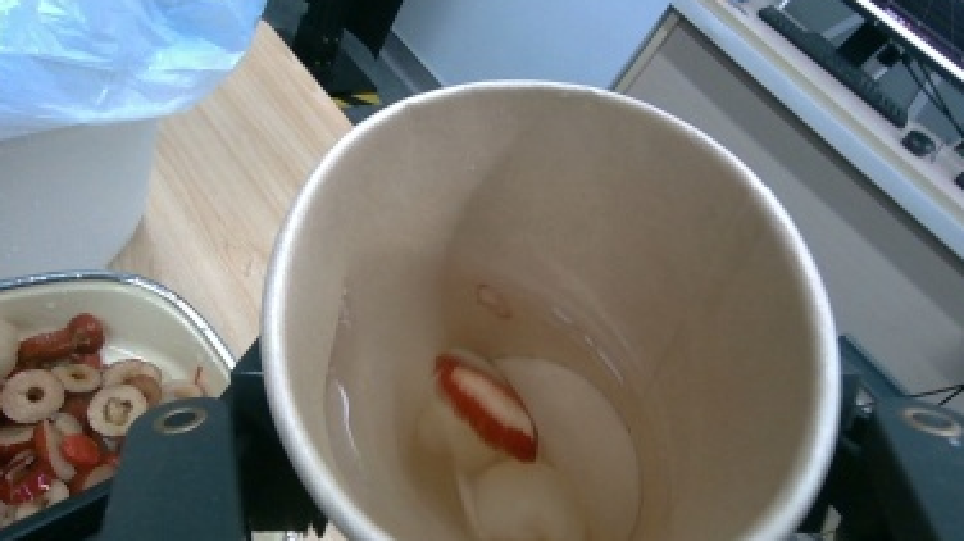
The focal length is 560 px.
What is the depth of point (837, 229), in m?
1.222
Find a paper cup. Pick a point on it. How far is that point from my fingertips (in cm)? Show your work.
Where the fingertips would meet: pixel (514, 316), depth ≈ 11.2 cm
Paper cup: pixel (549, 332), depth ≈ 14.2 cm
Forward = object depth − fingertip depth = 14.2 − 11.2 = 3.0 cm
Right of the fingertips ≈ 1.2 cm
Down from the fingertips ≈ 0.6 cm
Straight-line distance = √(forward² + right² + down²) = √(3.0² + 1.2² + 0.6²) = 3.3 cm
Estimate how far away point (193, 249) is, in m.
0.384
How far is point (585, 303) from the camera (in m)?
0.132
